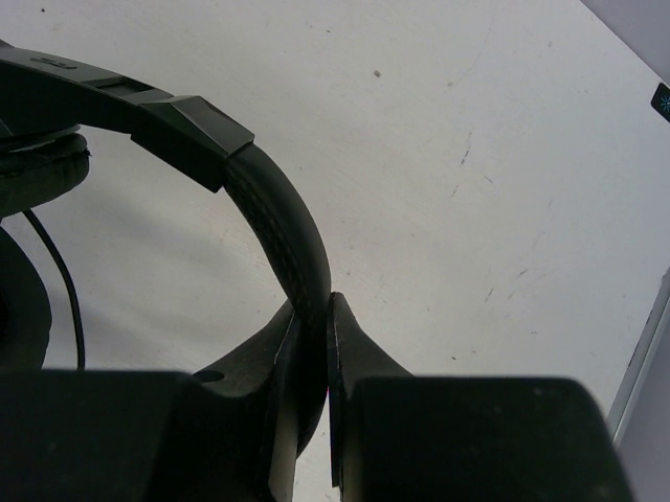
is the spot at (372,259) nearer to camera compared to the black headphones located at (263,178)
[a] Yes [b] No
b
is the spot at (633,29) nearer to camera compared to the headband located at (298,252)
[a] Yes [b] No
b
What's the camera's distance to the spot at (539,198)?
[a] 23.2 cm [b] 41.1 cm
b
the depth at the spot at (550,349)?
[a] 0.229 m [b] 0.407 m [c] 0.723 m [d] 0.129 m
b
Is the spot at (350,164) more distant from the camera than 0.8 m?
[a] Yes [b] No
b
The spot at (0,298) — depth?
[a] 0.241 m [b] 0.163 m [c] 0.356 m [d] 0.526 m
b
